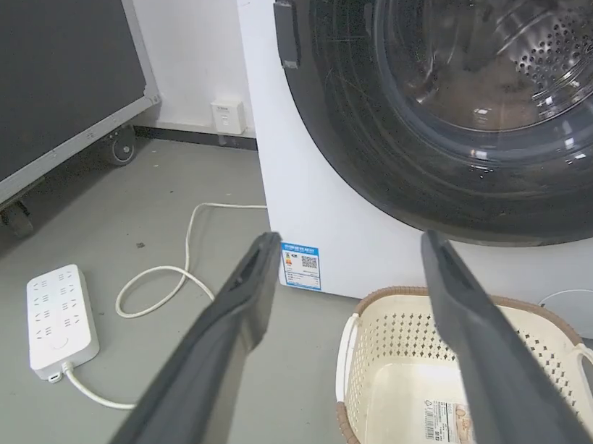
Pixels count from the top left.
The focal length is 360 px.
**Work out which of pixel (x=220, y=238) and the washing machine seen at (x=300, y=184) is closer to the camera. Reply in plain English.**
That's the washing machine seen at (x=300, y=184).

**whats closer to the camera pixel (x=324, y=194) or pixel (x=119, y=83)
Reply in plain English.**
Pixel (x=324, y=194) is the nearer one.

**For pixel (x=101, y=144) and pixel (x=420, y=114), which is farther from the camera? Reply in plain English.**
Pixel (x=101, y=144) is further away.

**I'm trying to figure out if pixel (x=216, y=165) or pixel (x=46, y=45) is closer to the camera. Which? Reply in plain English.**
I'd say pixel (x=46, y=45).

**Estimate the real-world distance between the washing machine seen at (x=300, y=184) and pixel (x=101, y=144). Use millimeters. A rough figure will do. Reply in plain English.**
Roughly 889 millimeters.

